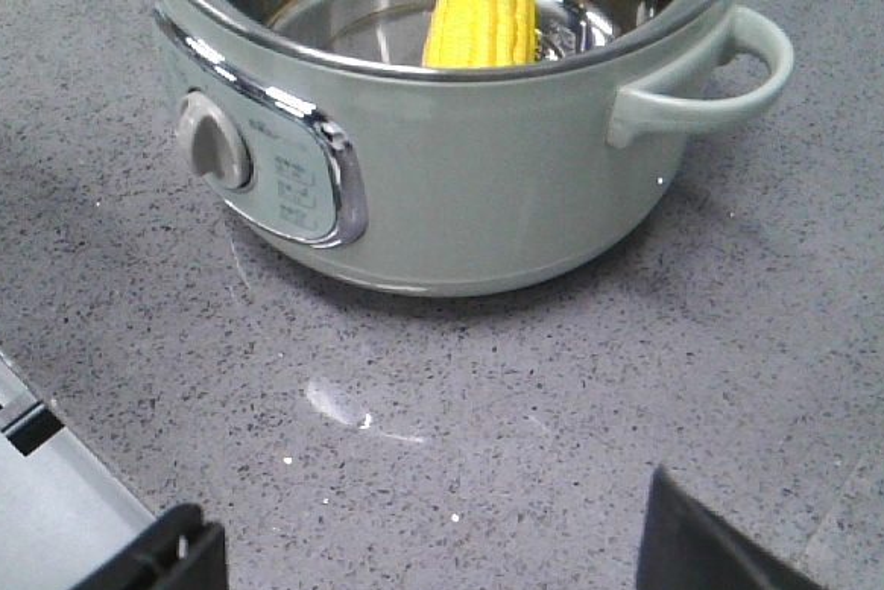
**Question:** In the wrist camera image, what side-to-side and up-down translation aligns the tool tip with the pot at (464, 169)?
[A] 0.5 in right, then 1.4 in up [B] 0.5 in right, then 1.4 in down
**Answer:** A

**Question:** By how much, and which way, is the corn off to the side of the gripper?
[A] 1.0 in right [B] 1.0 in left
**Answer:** A

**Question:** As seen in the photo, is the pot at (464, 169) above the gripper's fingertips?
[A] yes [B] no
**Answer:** A

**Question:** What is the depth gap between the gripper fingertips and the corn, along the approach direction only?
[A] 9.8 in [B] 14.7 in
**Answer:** A

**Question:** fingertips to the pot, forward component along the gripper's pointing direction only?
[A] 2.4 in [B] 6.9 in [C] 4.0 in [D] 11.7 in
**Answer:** B

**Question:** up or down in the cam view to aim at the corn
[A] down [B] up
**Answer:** B

